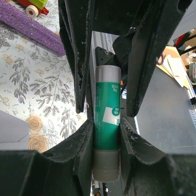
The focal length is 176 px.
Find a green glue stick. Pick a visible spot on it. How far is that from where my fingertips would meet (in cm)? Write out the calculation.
Where the fingertips would meet: at (106, 122), depth ~ 14.9 cm
Green glue stick: at (106, 118), depth ~ 12.1 cm
Ahead = object depth - fingertip depth = 12.1 - 14.9 = -2.8 cm
Right of the fingertips ~ 0.1 cm
Down from the fingertips ~ -0.6 cm
Straight-line distance = sqrt(ahead**2 + right**2 + down**2) = sqrt((-2.8)**2 + 0.1**2 + (-0.6)**2) = 2.9 cm
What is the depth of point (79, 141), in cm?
9.2
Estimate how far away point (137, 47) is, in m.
0.128
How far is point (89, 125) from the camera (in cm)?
12.1
